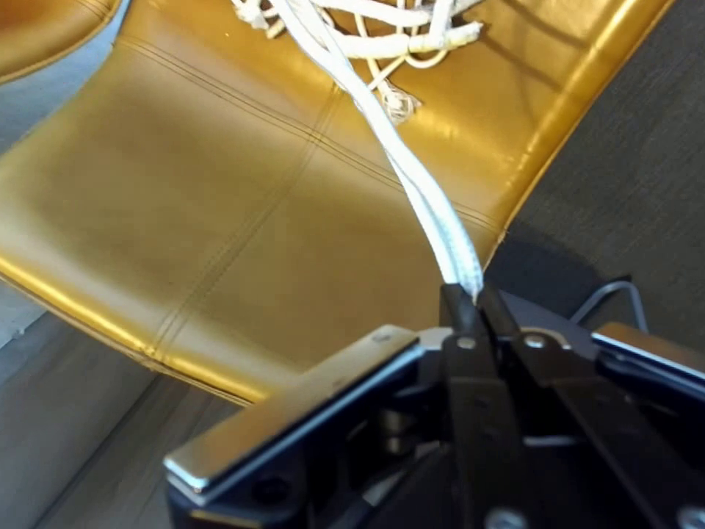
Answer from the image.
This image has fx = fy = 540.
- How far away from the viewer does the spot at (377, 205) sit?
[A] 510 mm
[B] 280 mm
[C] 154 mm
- A
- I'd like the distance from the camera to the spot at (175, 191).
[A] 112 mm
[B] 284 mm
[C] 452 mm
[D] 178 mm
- C
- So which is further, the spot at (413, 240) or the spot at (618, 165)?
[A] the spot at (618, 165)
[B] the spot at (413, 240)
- A
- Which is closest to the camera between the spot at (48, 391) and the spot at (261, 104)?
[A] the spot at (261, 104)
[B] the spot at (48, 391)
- A
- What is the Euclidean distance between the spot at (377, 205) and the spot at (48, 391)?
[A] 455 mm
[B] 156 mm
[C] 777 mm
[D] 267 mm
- A
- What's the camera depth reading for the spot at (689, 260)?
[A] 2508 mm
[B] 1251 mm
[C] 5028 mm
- B
